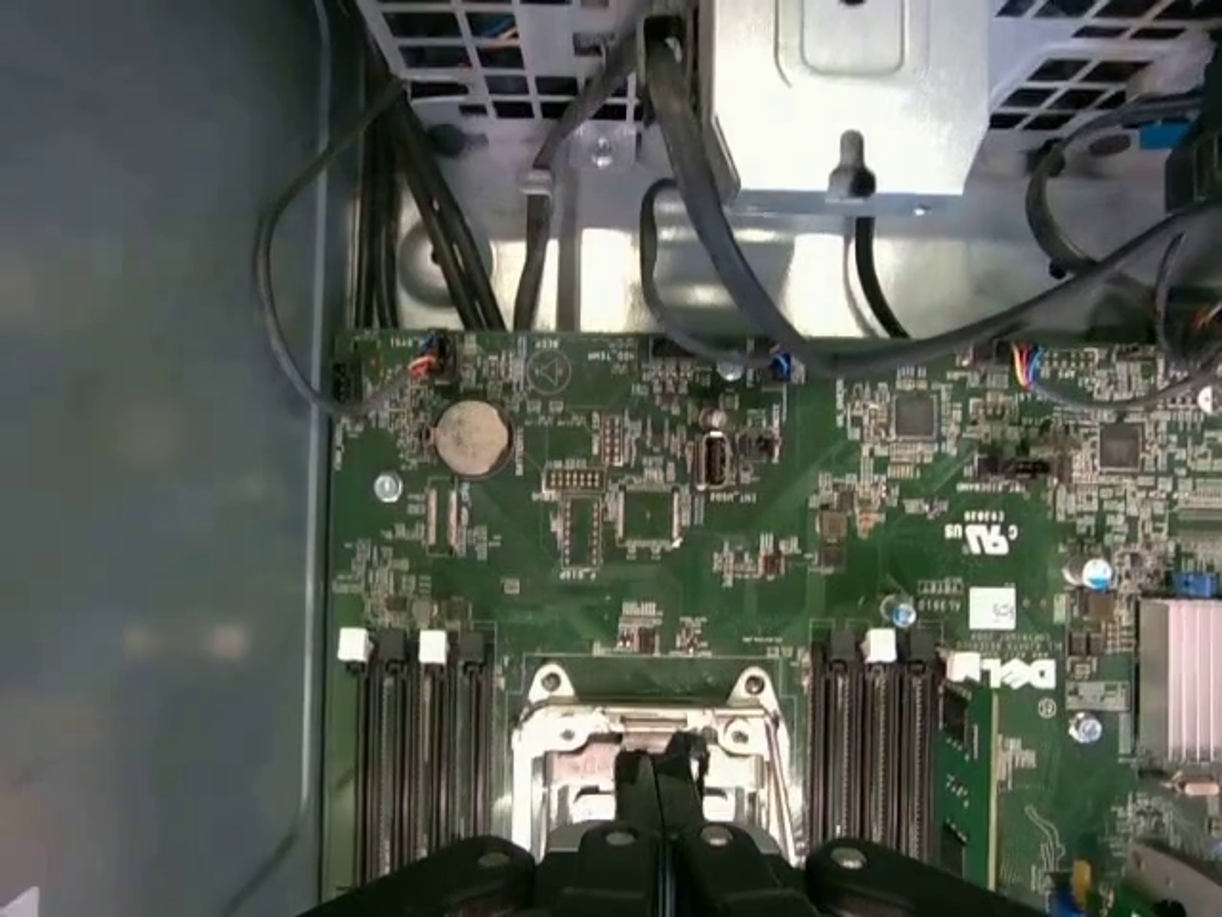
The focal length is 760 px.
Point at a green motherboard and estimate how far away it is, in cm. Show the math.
Pixel: (634, 514)
Opposite edges: (329, 610), (1142, 631)
Size in the image = sqrt((1142 - 329)^2 + (631 - 610)^2) = 813 px
True size: about 22.8 cm
Depth = focal length * true size / size in the image = 760 * 22.8 / 813 = 21.3 cm
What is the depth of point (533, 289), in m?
0.224
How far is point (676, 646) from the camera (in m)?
0.210
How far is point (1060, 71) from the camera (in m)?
0.187
